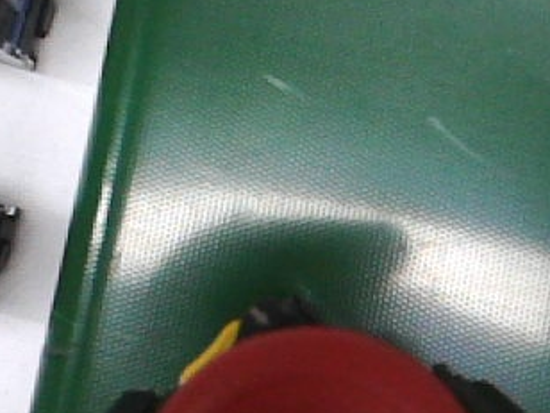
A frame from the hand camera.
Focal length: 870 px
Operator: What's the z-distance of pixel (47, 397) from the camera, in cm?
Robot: 16.7 cm.
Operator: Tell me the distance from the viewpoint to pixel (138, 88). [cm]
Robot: 17.0 cm.
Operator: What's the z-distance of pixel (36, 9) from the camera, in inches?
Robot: 8.9 in.
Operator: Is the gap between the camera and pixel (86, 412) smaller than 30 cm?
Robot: Yep.
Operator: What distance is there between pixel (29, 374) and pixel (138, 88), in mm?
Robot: 102 mm.
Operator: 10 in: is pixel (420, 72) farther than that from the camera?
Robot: Nope.
